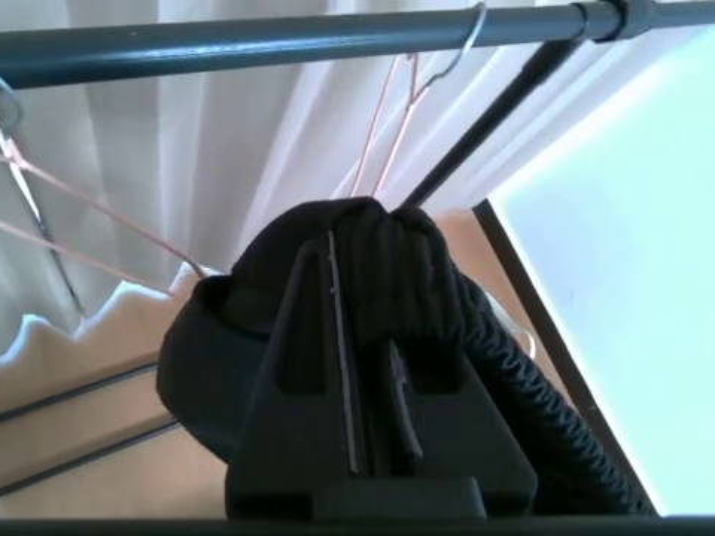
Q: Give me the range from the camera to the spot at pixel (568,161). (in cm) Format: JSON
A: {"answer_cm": 157.0}
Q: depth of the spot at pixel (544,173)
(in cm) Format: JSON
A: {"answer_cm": 165.4}
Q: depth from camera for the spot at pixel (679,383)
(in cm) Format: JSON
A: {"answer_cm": 144.4}
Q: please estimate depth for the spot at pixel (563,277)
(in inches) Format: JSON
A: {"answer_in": 66.6}
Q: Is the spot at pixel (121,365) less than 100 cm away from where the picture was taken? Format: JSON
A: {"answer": false}
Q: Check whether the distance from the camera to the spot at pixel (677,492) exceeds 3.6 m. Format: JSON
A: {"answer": false}
